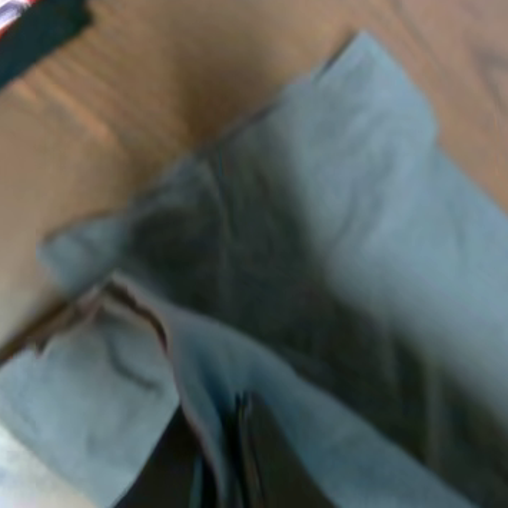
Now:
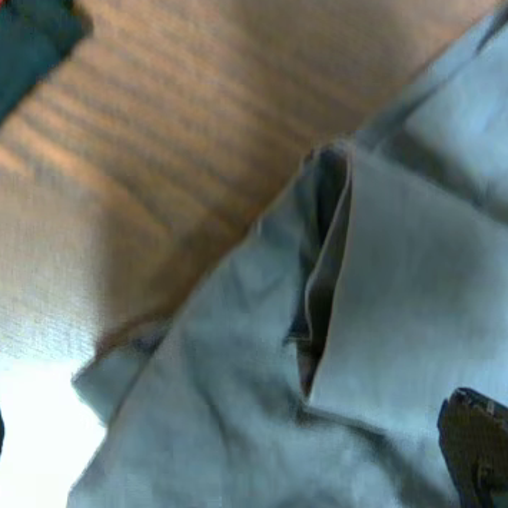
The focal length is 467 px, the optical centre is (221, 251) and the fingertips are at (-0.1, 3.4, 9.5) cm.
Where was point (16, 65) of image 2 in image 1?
[44, 34]
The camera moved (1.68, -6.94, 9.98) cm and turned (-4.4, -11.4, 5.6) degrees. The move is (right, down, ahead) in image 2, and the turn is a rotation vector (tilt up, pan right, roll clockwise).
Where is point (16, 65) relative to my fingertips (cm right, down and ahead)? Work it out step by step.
Same point in image 1: (44, 34)
Lens distortion: small
Without the rotation = (44, 34) rotated by (4.4, 11.4, -5.6) degrees = (118, 17)
Shift in x = 118 - 16 = 102 px
Pixels from centre = 118 - 221 = -103 px
Depth = (focal length × move right - pixels from centre × move ahead) / shift = (467 × 1.68 - (-103) × 9.98) / 102 = (784.56 - (-1027.94)) / 102 = 1812.5 / 102 = 17.8 cm
Right of the camera = (x - centre x) × depth / focal length = (16 - 221) × 17.8 / 467 = -7.8 cm
Down from the camera = (y - centre y) × depth / focal length = (65 - 251) × 17.8 / 467 = -7.1 cm
From the fingertips = (right, down, depth) - fingertips = (-7.8, -7.1, 17.8) - (-0.1, 3.4, 9.5) = (-7.7, -10.5, 8.3) cm
Would closing now pinch that exact spot? no
